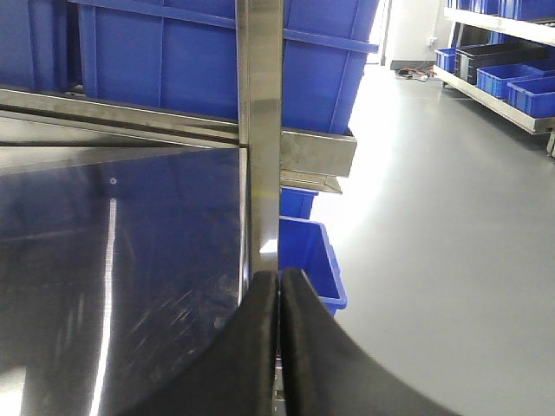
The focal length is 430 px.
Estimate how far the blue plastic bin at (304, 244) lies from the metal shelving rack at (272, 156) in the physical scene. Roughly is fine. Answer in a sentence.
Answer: The vector from the metal shelving rack at (272, 156) to the blue plastic bin at (304, 244) has a length of 66cm.
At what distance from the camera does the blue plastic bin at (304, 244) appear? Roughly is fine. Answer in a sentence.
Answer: From the viewpoint of this photo, the blue plastic bin at (304, 244) is 127cm away.
